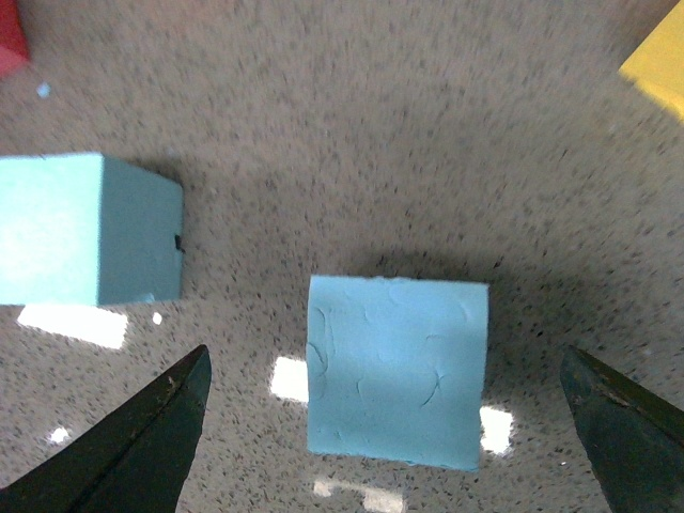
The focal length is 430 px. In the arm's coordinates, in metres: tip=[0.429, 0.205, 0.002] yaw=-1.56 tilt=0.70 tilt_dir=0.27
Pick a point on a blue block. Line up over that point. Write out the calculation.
Blue block: pixel (398, 346)
Spot straight below the gripper: (391, 348)
Offset right in the picture ~ 0.002 m
Offset up in the picture ~ 0.001 m
Picture right, in the arm's axes = (cos(yaw), sin(yaw)) = (cos(-1.56), sin(-1.56)) = (0.011, -1.000)
Picture up, in the arm's axes = (-sin(yaw), cos(yaw)) = (1.000, 0.011)
Move = offset right * picture right + offset up * picture up = 0.002 * (0.011, -1.000) + 0.001 * (1.000, 0.011) = (0.001, -0.002) m
New position = tip + move = (0.429, 0.205) + (0.001, -0.002) = (0.430, 0.203) m
Distance to move = sqrt(0.001**2 + (-0.002)**2) = 0.002 m
Lined up before moving (within 0.02 m)? 0.002 < 0.02, so yes
